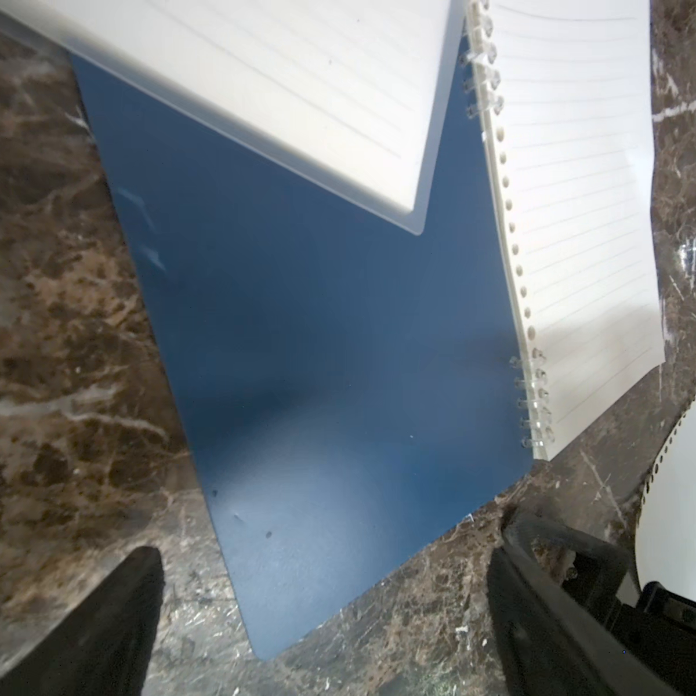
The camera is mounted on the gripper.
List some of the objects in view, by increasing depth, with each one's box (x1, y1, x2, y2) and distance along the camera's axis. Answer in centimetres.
blue spiral notebook: [74, 58, 532, 659]; 14.2 cm
white lined notepad: [467, 0, 664, 458]; 20.7 cm

